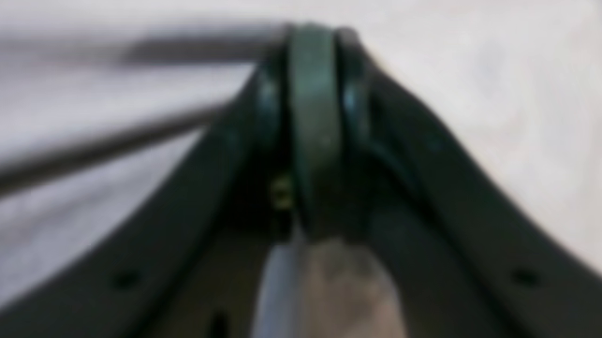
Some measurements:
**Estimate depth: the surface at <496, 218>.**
Roughly 6.9cm.

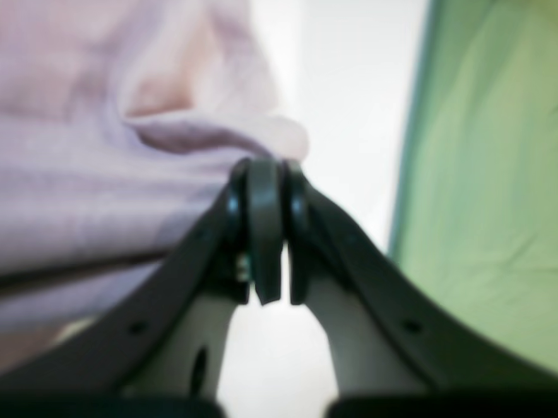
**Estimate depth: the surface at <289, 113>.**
Roughly 21.5cm.

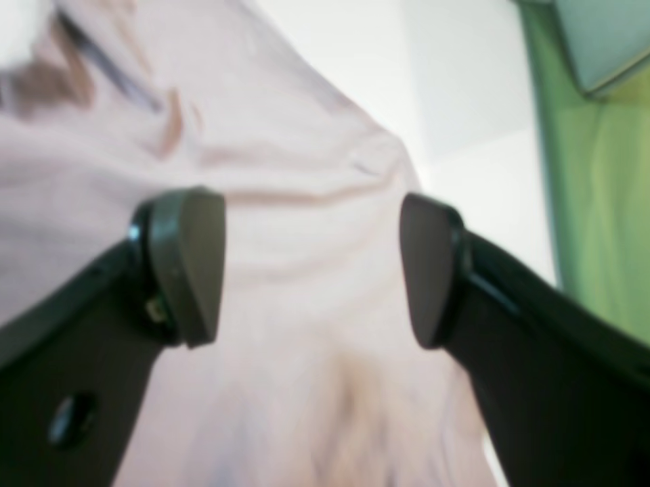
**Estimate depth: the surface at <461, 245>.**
Roughly 8.2cm.

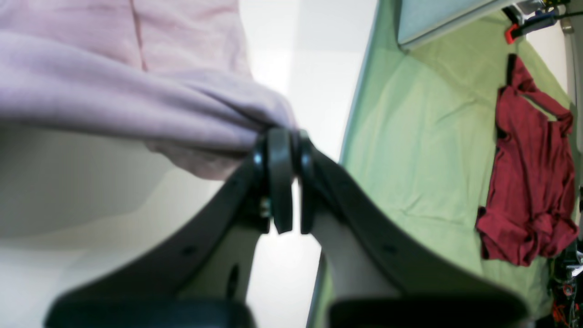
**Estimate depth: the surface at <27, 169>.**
Roughly 18.1cm.

